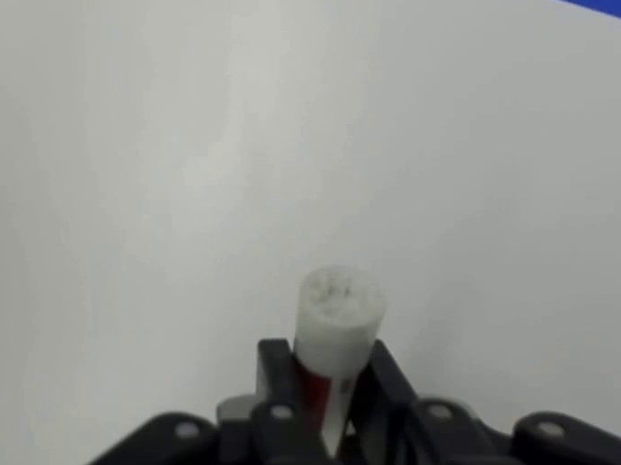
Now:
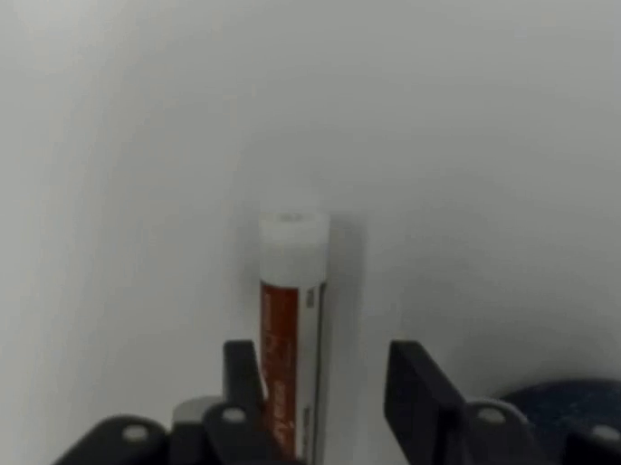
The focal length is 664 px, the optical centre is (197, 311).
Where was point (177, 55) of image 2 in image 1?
[180, 195]
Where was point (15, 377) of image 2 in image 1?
[60, 350]
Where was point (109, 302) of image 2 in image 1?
[121, 314]
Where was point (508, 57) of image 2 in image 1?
[335, 221]
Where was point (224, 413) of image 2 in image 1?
on the gripper
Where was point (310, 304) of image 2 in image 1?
moved
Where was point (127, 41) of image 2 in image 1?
[157, 185]
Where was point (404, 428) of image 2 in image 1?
on the gripper
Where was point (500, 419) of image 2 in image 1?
on the gripper
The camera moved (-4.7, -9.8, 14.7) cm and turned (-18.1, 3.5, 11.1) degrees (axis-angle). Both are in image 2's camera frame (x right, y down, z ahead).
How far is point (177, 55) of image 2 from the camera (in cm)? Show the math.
Match in image 1: (180, 195)
Lens distortion: small
With the camera's turn undone = (180, 195) rotated by (18.1, -3.5, -11.1) degrees = (88, -31)
Parallax in x = 88 - 177 = -89 px
Pixels from centre = 88 - 197 = -109 px
Depth = (focal length × move right - pixels from centre × move ahead) / parallax = (664 × (-4.7) - (-109) × 14.7) / (-89) = (-3120.8 - (-1602.3)) / (-89) = -1518.5 / (-89) = 17.1 cm
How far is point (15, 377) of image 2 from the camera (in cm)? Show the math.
Match in image 1: (60, 350)
Lens distortion: small
With the camera's turn undone = (60, 350) rotated by (18.1, -3.5, -11.1) degrees = (3, 168)
Parallax in y = 168 - 377 = -209 px
Pixels from centre = 168 - 311 = -143 px
Depth = (focal length × move down - pixels from centre × move ahead) / parallax = (664 × (-9.8) - (-143) × 14.7) / (-209) = (-6507.2 - (-2102.1)) / (-209) = -4405.1 / (-209) = 21.1 cm
